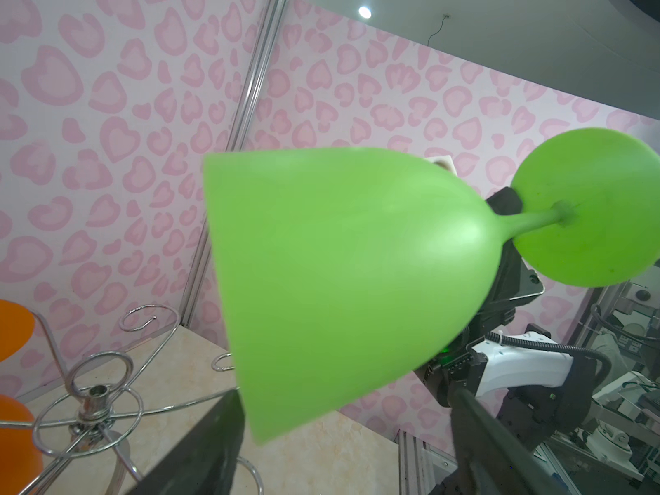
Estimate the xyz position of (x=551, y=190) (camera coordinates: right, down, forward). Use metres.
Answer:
(0.116, -0.028, 0.138)

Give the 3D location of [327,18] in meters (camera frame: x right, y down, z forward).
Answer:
(-0.005, -0.571, 0.740)

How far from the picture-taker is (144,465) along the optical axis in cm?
48.6

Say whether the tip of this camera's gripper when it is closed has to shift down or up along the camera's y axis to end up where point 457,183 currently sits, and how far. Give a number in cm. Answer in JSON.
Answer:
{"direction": "up", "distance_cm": 7.4}

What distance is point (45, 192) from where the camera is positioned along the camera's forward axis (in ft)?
1.511

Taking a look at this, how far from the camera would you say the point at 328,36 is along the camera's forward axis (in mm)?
744

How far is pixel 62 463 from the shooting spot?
0.186 m

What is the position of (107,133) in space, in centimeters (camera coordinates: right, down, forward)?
(-39.2, -18.9, 51.3)

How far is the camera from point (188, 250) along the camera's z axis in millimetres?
817

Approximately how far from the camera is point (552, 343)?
36.7 centimetres

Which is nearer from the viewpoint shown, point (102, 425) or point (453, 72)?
point (102, 425)

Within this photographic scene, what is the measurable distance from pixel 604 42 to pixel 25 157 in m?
2.824

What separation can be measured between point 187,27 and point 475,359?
746mm

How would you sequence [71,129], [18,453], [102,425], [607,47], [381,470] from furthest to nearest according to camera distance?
1. [607,47]
2. [381,470]
3. [71,129]
4. [18,453]
5. [102,425]

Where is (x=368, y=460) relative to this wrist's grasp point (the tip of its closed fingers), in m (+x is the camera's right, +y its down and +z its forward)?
(0.088, 0.420, 0.555)

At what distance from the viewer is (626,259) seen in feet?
0.383

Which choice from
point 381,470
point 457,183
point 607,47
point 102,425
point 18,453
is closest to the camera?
point 457,183

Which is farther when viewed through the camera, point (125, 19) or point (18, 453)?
point (125, 19)

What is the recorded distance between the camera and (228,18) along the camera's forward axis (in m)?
0.649

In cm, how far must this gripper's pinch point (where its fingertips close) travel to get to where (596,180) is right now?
14.4

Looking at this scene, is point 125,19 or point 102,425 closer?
point 102,425

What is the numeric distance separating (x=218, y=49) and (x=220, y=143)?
206 mm

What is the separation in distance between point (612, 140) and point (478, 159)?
659mm

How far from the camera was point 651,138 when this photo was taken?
59.4 cm

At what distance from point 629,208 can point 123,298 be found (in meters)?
0.834

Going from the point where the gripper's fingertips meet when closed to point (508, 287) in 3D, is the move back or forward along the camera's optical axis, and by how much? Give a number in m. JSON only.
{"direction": "forward", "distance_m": 0.103}

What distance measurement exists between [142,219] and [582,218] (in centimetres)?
74.4
